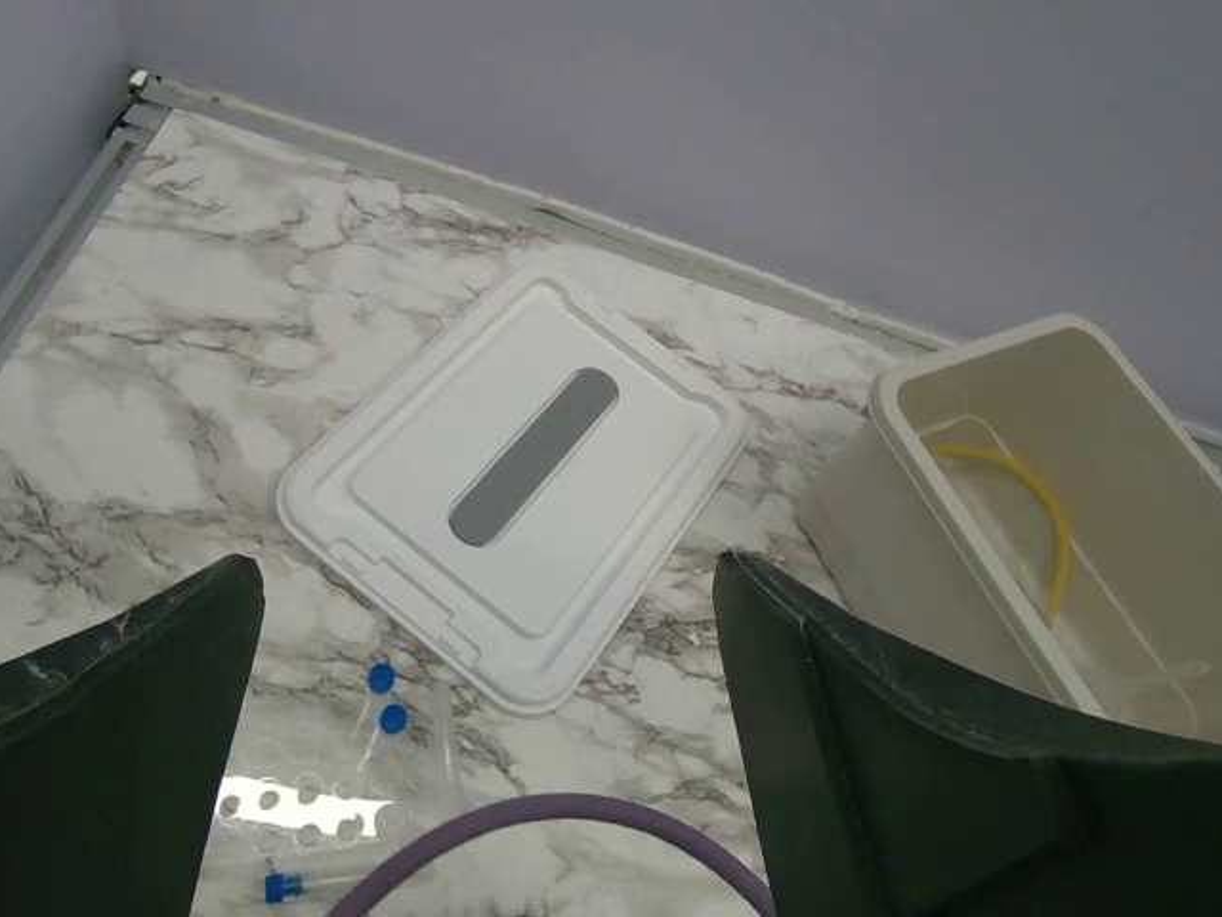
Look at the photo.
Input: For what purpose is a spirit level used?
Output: A spirit level is used to check whether a surface is truly horizontal or vertical.
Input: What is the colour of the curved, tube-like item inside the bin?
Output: Yellow
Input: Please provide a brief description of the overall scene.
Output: A white rectangular lid with a grey strip lies on a marble-patterned surface, beside an open bin containing a curved yellow tube. Near the bottom are a clear rack, several clear tubes with blue caps, and a curved purple tube. Two dark gripper fingers extend into view from the lower left and lower right.
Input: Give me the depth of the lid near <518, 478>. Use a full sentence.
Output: The distance from the camera to the lid near <518, 478> comes out to 535 millimetres.
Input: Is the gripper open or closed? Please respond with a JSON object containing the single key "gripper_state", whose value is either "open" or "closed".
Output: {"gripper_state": "open"}
